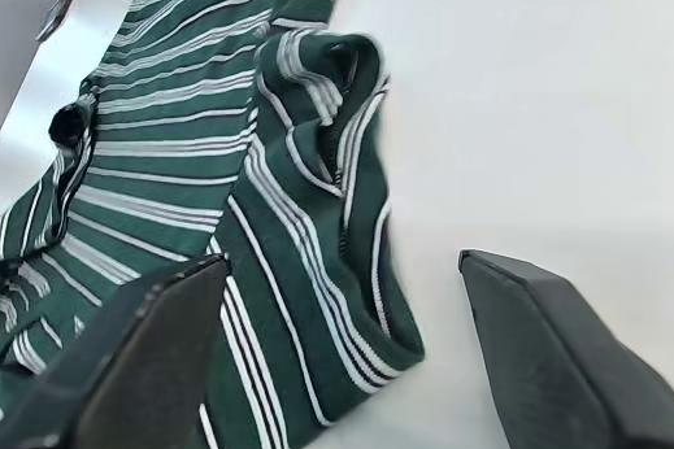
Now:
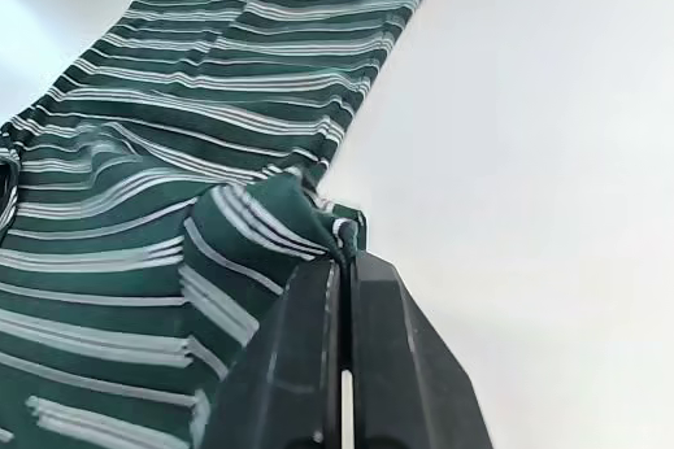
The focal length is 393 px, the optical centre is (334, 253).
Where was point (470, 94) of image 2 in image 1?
out of view
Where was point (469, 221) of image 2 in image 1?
out of view
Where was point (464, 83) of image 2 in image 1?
out of view
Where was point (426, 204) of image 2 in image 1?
out of view
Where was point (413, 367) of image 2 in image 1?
on the gripper
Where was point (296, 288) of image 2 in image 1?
on the gripper
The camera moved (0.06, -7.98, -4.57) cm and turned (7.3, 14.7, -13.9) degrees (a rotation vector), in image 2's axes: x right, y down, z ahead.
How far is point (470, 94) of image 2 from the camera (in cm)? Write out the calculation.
Same point in image 1: out of view, so can't triangulate
Depth ≈ 20.3 cm
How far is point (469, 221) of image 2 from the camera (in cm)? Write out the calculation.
Same point in image 1: out of view, so can't triangulate
Depth ≈ 17.2 cm
